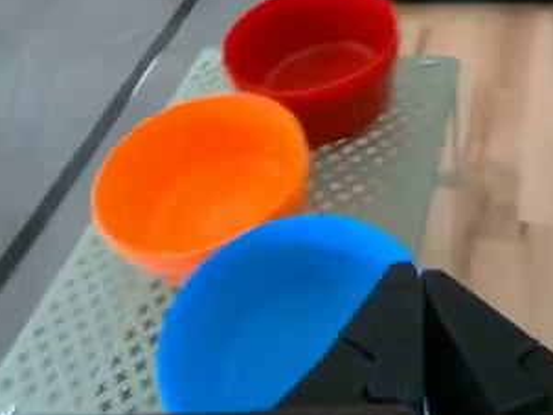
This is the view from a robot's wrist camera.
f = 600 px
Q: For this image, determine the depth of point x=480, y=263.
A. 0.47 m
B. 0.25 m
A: A
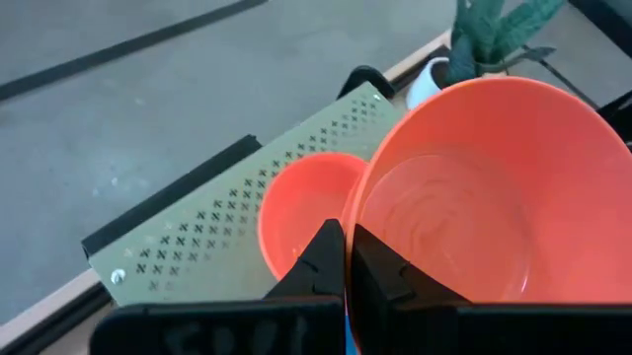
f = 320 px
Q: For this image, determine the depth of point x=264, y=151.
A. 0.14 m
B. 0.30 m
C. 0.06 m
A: B
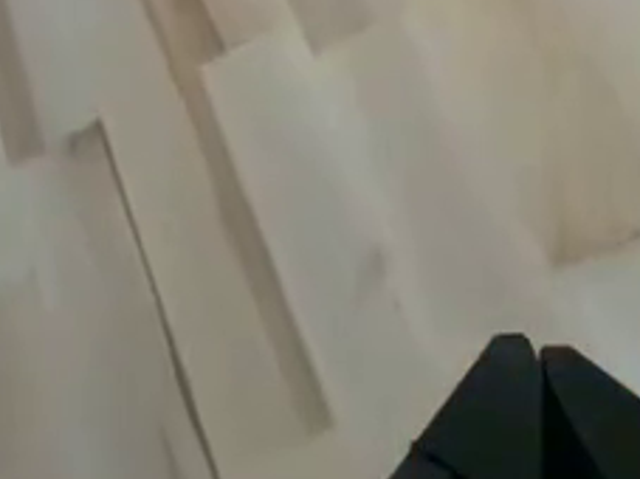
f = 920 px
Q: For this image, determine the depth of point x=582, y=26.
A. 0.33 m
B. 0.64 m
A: A
